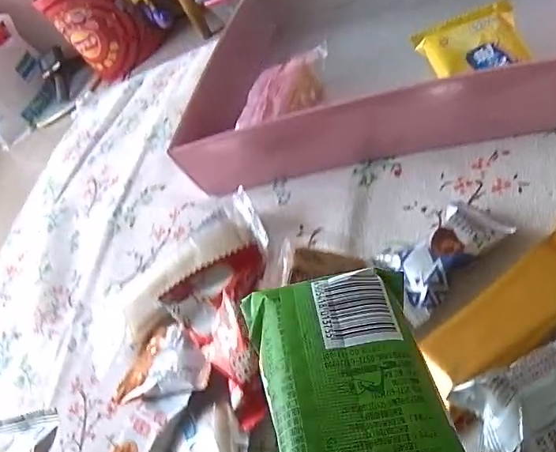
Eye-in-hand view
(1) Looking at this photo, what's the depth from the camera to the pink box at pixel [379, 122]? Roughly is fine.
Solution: 30 centimeters
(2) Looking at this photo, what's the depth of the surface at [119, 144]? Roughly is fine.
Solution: 52 centimeters
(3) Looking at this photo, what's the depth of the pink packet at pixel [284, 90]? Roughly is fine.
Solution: 36 centimeters
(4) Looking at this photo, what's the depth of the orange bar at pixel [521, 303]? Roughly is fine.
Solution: 22 centimeters
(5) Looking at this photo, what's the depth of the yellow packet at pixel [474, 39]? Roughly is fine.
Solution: 31 centimeters
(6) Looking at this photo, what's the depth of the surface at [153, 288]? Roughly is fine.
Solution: 33 centimeters
